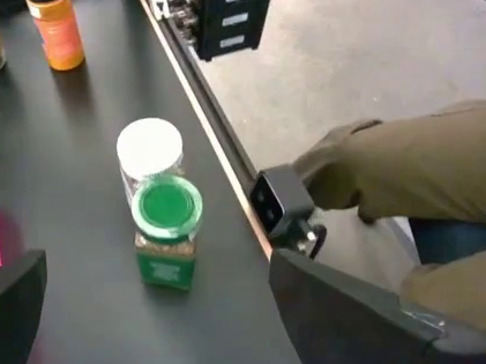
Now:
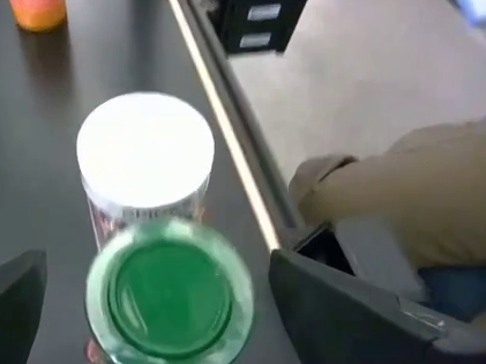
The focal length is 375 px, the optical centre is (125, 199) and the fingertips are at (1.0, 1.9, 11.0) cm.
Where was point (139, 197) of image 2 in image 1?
[149, 168]
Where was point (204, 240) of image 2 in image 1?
[181, 183]
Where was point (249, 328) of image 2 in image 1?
[201, 214]
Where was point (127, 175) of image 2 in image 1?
[142, 160]
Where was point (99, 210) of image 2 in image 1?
[131, 178]
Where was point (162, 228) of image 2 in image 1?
[160, 179]
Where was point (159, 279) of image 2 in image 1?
[163, 199]
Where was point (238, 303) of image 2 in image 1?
[196, 205]
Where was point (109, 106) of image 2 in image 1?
[131, 128]
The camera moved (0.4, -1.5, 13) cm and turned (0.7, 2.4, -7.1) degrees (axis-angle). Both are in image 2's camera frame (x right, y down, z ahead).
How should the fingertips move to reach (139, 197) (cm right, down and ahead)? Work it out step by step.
In image 1: (149, 168)
Lens distortion: small
Corrected for the turn = (149, 168) rotated by (-0.7, -2.4, 7.1) degrees = (137, 175)
Disparity in y = 175 − 197 = -22 px
Pixels from centre = 175 − 199 = -24 px
Depth = (focal length × move down − pixels from centre × move ahead) ÷ disparity = (375 × (-1.5) − (-24) × 13) ÷ (-22) = (-562.5 − (-312)) ÷ (-22) = -250.5 ÷ (-22) = 11.4 cm
Right of the camera = (x − centre x) × depth ÷ focal length = (139 − 125) × 11.4 ÷ 375 = 0.4 cm
Down from the camera = (y − centre y) × depth ÷ focal length = (197 − 199) × 11.4 ÷ 375 = -0.1 cm
Offset = (right, down, depth) − fingertips = (0.4, -0.1, 11.4) − (1.0, 1.9, 11.0) = (-0.6, -2.0, 0.4) cm
Between the fingers? maybe
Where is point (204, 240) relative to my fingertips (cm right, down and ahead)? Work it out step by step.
In image 1: (181, 183)
Lens distortion: small
Corrected for the turn = (181, 183) rotated by (-0.7, -2.4, 7.1) degrees = (166, 194)
Disparity in y = 194 − 240 = -46 px
Pixels from centre = 194 − 199 = -5 px
Depth = (focal length × move down − pixels from centre × move ahead) ÷ disparity = (375 × (-1.5) − (-5) × 13) ÷ (-46) = (-562.5 − (-65)) ÷ (-46) = -497.5 ÷ (-46) = 10.8 cm
Right of the camera = (x − centre x) × depth ÷ focal length = (204 − 125) × 10.8 ÷ 375 = 2.3 cm
Down from the camera = (y − centre y) × depth ÷ focal length = (240 − 199) × 10.8 ÷ 375 = 1.2 cm
Offset = (right, down, depth) − fingertips = (2.3, 1.2, 10.8) − (1.0, 1.9, 11.0) = (1.3, -0.7, -0.2) cm
Between the fingers? yes
